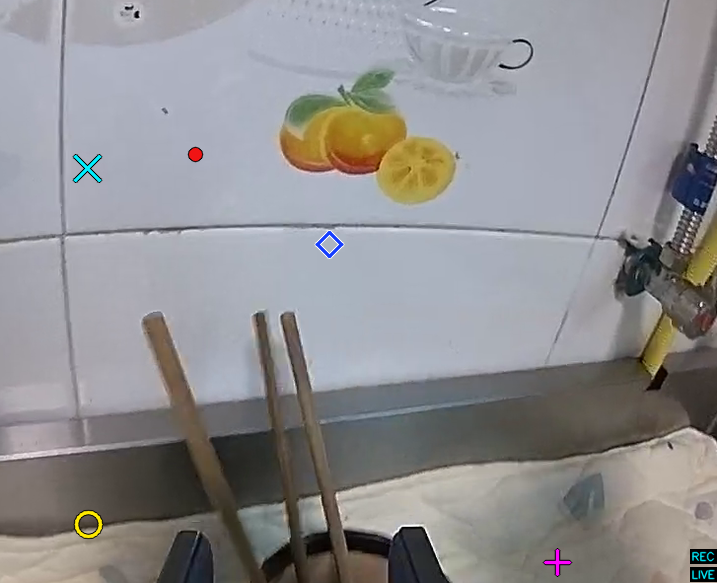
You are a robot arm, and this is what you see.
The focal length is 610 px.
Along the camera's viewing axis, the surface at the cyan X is 0.245 m out.
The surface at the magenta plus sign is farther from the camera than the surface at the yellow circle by 0.104 m.
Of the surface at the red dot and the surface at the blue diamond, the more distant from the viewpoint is the surface at the blue diamond.
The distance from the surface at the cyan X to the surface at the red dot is 0.049 m.
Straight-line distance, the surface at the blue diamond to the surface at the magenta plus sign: 0.298 m.
